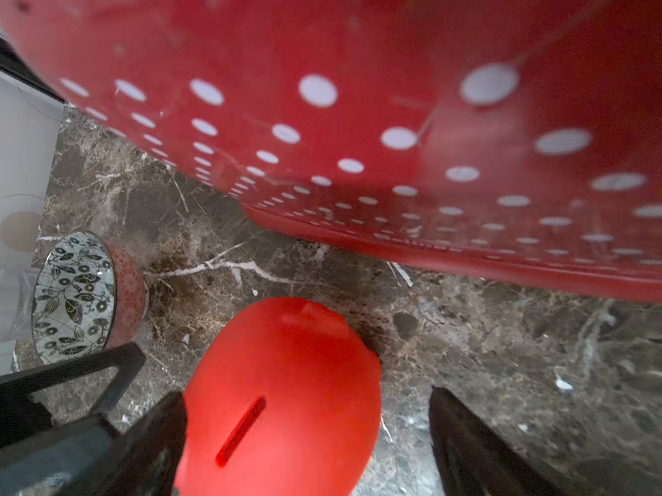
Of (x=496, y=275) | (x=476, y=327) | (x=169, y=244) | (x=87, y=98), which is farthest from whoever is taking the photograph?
(x=169, y=244)

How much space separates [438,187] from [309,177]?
0.122ft

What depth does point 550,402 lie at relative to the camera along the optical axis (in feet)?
0.55

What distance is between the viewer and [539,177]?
0.06 meters

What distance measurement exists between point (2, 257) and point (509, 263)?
0.60 m

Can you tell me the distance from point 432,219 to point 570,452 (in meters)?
0.16

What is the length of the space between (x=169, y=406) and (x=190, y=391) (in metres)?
0.06

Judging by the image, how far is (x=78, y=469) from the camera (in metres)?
0.08

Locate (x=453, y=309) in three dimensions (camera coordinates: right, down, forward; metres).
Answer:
(0.078, 0.037, 0.187)

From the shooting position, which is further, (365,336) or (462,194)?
(365,336)

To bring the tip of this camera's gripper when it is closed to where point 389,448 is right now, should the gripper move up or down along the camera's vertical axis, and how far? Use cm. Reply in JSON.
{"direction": "down", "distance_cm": 7.3}

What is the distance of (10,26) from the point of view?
0.06 m

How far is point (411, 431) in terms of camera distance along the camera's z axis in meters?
0.18

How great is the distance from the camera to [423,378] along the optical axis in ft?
0.61

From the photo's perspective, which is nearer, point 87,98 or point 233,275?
point 87,98

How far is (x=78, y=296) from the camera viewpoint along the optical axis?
0.26 m

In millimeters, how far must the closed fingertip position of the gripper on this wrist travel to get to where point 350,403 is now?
35

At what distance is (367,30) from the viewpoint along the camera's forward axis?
37 millimetres

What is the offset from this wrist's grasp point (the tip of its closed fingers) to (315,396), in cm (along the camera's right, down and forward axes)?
(0.1, 0.7, 2.1)

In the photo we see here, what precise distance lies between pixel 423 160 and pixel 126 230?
339mm

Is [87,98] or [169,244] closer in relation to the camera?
[87,98]

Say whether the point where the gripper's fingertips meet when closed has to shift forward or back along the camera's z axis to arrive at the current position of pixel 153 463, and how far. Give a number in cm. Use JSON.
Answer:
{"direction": "back", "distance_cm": 2.1}

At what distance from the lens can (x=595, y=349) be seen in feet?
0.54

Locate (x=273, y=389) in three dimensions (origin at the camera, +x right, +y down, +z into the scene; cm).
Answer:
(-2.4, 5.4, 11.4)

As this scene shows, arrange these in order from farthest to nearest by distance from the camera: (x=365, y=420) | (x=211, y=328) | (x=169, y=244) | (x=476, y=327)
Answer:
(x=169, y=244)
(x=211, y=328)
(x=476, y=327)
(x=365, y=420)

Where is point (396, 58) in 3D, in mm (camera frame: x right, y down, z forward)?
(9, -25, 40)

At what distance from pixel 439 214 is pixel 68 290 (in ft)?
1.12
